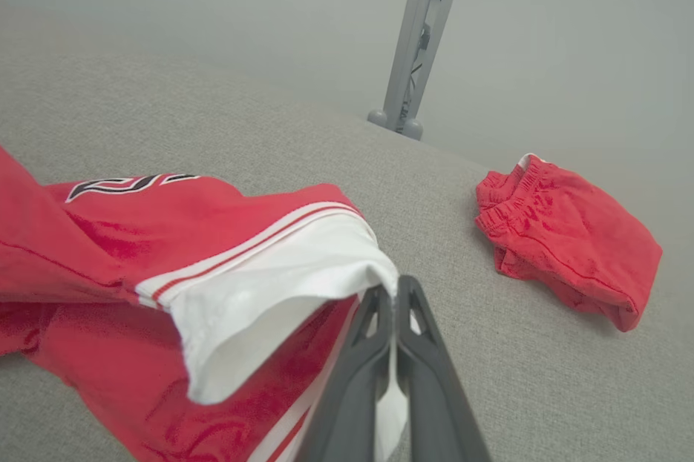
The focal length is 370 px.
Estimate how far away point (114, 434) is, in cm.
17.7
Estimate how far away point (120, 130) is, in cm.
30.9
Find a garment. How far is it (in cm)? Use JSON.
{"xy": [168, 286], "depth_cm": 12.3}
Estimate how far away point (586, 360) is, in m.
0.272
